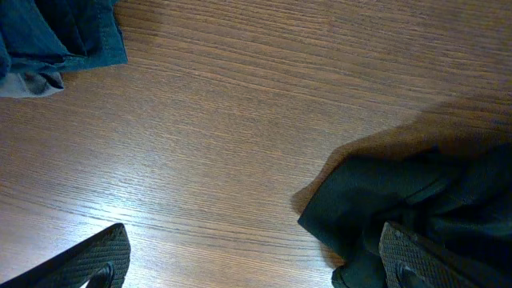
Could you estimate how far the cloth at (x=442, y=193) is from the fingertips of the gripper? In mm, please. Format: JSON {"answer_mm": 176}
